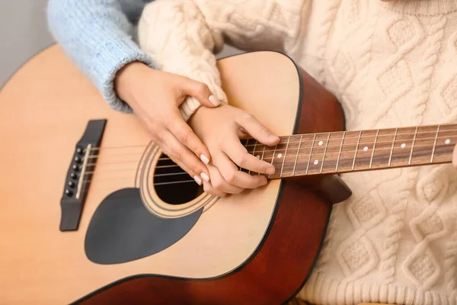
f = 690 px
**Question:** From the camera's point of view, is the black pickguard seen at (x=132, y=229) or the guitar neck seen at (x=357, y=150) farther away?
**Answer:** black pickguard

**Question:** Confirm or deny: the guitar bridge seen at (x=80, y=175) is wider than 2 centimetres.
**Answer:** yes

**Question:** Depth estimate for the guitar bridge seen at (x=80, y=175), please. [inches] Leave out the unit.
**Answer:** 41.3

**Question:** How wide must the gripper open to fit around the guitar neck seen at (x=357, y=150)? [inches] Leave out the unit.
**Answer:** 1.8

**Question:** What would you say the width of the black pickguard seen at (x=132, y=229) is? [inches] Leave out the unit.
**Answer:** 4.1

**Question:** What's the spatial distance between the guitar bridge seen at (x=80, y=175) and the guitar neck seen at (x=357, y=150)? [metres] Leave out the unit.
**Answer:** 0.438

